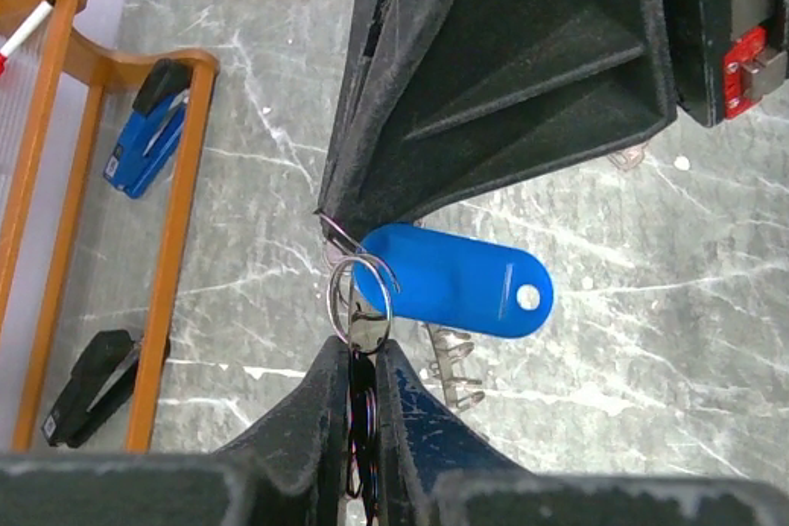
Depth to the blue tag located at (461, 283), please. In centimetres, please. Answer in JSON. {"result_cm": 13.6}
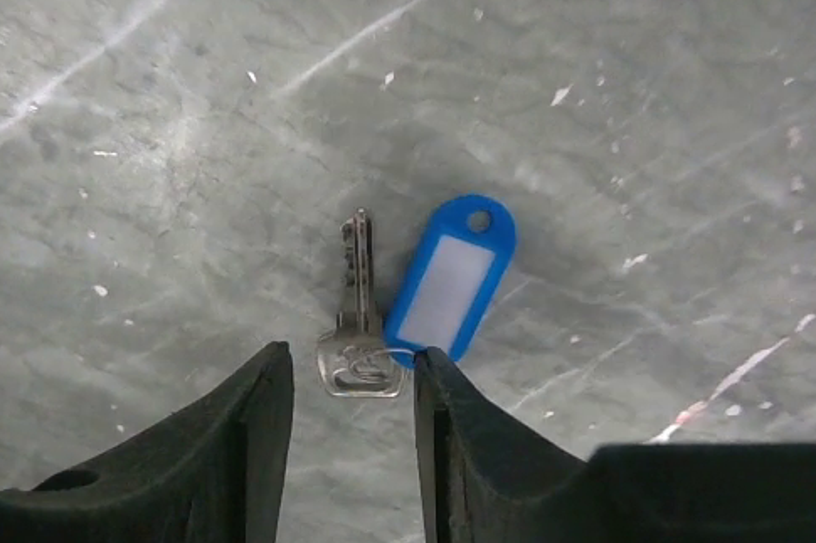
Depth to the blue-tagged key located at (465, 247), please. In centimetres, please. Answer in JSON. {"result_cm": 16.1}
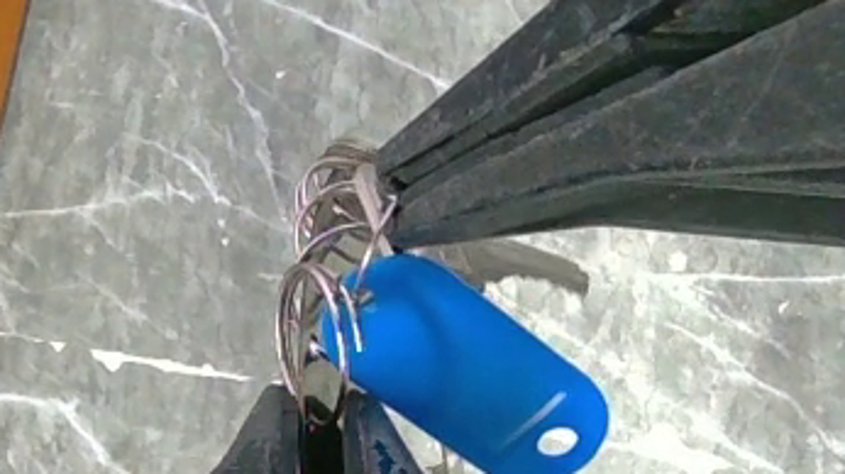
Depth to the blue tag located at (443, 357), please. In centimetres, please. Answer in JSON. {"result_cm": 13.5}
